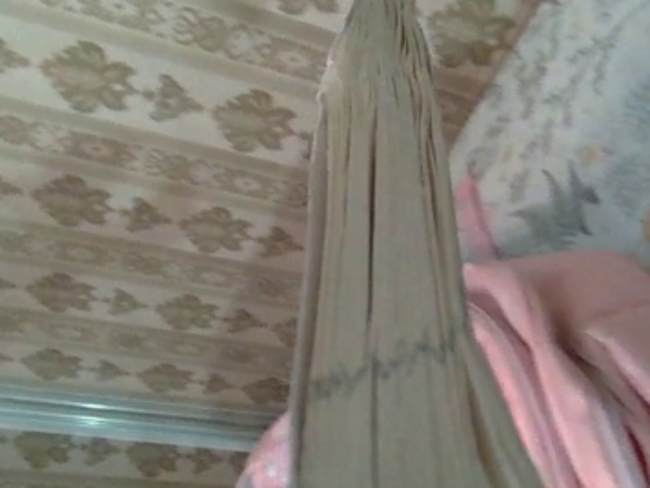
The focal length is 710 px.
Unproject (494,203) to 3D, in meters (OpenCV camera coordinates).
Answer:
(0.126, -0.030, 0.526)

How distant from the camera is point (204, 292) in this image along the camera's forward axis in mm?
802

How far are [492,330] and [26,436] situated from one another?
75.7cm

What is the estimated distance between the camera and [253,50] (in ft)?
1.914

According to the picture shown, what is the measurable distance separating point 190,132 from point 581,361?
43.9cm

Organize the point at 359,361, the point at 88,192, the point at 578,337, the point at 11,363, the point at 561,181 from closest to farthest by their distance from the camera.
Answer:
the point at 359,361, the point at 578,337, the point at 561,181, the point at 88,192, the point at 11,363

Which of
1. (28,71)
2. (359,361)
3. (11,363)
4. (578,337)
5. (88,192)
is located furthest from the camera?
(11,363)

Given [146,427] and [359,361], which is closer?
[359,361]

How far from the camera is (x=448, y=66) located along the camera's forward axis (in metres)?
0.599

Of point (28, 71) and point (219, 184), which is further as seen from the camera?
point (219, 184)

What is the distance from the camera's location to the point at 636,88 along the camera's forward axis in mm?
398

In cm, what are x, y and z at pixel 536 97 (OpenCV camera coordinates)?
(14.9, -10.3, 50.0)

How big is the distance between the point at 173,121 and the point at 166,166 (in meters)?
0.052

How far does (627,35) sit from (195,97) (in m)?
0.347

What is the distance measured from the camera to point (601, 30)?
0.441 m

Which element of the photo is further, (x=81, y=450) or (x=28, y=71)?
(x=81, y=450)

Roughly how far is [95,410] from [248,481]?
1.452 feet

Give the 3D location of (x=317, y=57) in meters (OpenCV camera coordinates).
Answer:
(-0.005, -0.149, 0.590)

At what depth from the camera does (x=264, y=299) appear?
2.677ft

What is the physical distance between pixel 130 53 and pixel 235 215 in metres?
0.192

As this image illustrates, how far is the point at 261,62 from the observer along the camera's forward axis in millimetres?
592

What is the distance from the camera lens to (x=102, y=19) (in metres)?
0.560

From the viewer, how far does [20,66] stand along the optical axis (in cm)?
58.6
